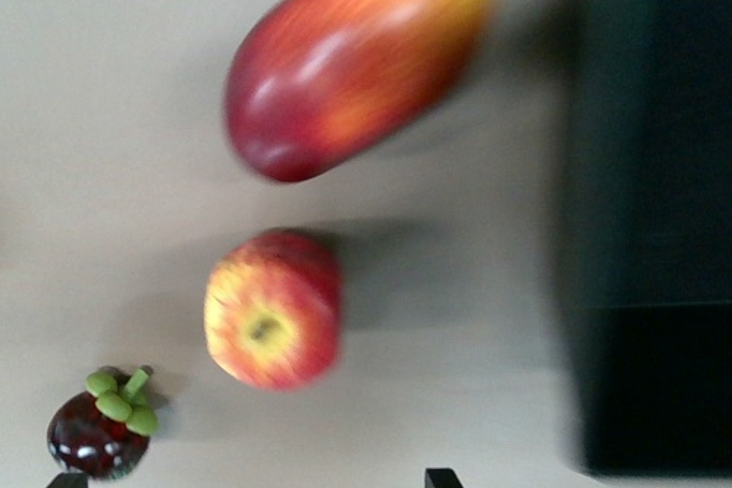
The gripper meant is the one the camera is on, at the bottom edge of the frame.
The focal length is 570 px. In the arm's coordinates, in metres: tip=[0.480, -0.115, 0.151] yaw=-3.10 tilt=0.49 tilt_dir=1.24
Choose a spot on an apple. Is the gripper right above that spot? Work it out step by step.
Apple: at (273, 311)
Where the gripper would land: (319, 275)
Gap right in the picture ≈ -0.017 m
Gap up in the picture ≈ -0.008 m
Picture right, in the arm's axes = (cos(yaw), sin(yaw)) = (cos(-3.10), sin(-3.10)) = (-0.999, -0.042)
Picture up, in the arm's axes = (-sin(yaw), cos(yaw)) = (0.042, -0.999)
Move = gap right × picture right + gap up × picture up = -0.017 × (-0.999, -0.042) + (-0.008) × (0.042, -0.999) = (0.017, 0.009) m
New position = tip + move = (0.480, -0.115) + (0.017, 0.009) = (0.497, -0.106) m
Distance to move = √(0.017² + 0.009²) = 0.019 m
Lined up (within 0.02 m)? 0.019 < 0.02, so yes
